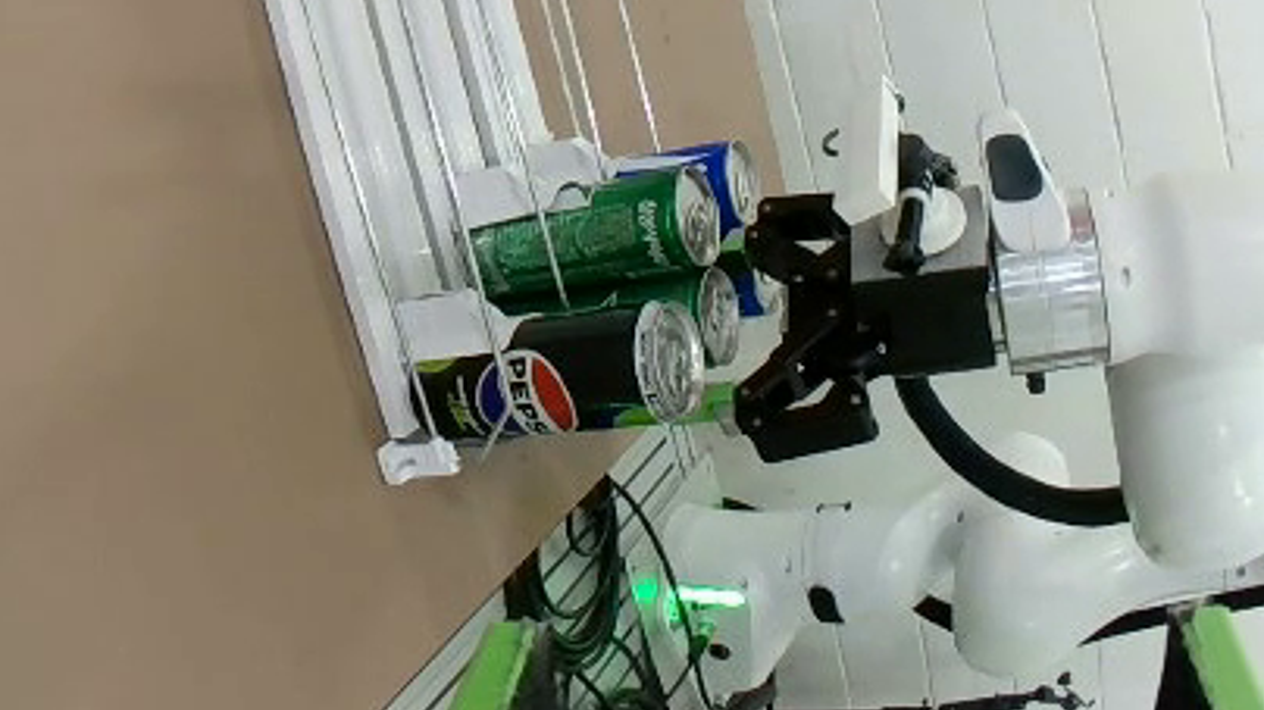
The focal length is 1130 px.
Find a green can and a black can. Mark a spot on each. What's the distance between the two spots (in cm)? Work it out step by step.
Green can: pixel (642, 226), depth ≈ 54.3 cm
Black can: pixel (602, 367), depth ≈ 48.9 cm
Offset across the image ≈ 6.5 cm
Depth offset = 54.3 - 48.9 = 5.4 cm
Straight-line distance = √(offset across the image² + depth offset²) = √(6.5² + 5.4²) = 8.5 cm
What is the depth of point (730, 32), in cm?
106.0
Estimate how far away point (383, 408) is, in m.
0.53
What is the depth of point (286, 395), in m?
0.47
